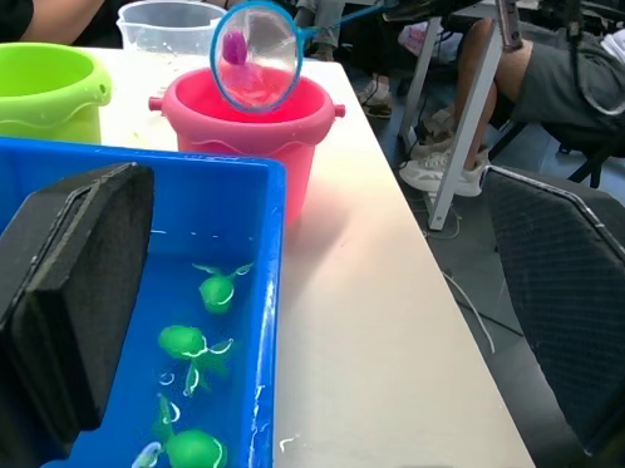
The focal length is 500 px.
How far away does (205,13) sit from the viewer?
17.28 inches

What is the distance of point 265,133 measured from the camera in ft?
0.946

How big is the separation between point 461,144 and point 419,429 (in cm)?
114.3

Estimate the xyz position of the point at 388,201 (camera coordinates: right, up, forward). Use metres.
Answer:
(0.062, 0.028, 0.412)

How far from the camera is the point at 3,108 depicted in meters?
0.275

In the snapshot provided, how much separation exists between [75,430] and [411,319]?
0.259m

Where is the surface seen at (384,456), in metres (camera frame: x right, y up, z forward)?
(0.033, -0.102, 0.234)

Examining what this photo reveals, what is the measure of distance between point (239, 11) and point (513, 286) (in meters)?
0.270

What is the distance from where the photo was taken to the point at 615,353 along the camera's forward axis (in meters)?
0.066

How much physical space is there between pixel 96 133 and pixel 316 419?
0.783 ft

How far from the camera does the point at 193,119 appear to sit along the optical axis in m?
0.288

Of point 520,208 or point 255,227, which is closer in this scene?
point 520,208

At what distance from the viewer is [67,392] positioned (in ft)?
0.211

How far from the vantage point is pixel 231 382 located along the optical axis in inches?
9.29

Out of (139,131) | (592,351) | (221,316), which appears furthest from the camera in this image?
(139,131)

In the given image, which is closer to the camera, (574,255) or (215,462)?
(574,255)

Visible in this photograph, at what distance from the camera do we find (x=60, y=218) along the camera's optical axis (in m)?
0.065

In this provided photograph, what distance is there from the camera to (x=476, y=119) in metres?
1.236

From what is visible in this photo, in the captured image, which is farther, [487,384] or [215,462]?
[487,384]

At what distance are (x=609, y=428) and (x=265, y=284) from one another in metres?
0.147

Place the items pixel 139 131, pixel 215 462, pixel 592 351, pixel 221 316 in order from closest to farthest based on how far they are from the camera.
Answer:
pixel 592 351
pixel 215 462
pixel 221 316
pixel 139 131

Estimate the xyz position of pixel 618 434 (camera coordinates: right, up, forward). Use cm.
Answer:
(4.1, -2.7, 6.8)

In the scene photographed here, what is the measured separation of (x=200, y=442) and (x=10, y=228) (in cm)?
16.6
